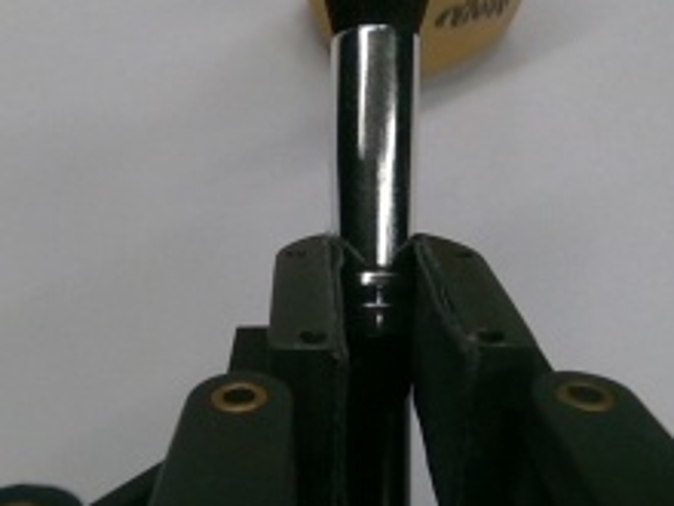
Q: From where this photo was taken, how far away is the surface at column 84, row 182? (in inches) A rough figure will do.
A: roughly 9 inches
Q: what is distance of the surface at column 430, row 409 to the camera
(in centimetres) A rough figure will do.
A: roughly 8 centimetres
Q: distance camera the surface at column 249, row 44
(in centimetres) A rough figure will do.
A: roughly 26 centimetres
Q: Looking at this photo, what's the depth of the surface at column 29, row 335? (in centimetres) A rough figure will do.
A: roughly 20 centimetres
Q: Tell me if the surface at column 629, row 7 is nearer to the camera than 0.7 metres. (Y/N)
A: Y
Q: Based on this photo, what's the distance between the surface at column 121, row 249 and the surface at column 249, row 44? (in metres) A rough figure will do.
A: roughly 0.10 metres
